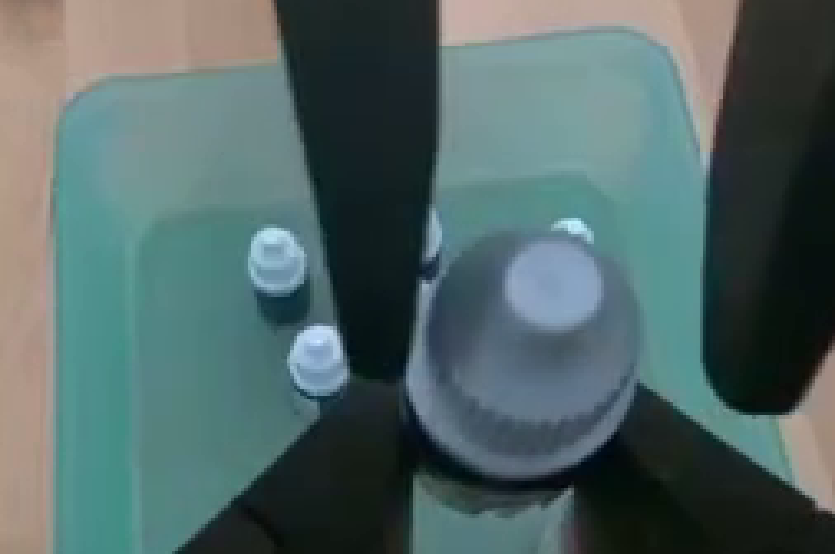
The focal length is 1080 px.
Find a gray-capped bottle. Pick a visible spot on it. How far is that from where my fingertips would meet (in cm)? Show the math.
Where the fingertips would meet: at (484, 455), depth ≈ 10.9 cm
Gray-capped bottle: at (523, 347), depth ≈ 7.5 cm
Forward = object depth − fingertip depth = 7.5 − 10.9 = -3.4 cm
Right of the fingertips ≈ -0.1 cm
Down from the fingertips ≈ -1.3 cm
Straight-line distance = √(forward² + right² + down²) = √((-3.4)² + (-0.1)² + (-1.3)²) = 3.6 cm
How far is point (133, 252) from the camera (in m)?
0.37
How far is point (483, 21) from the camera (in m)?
0.41
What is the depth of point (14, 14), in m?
0.42
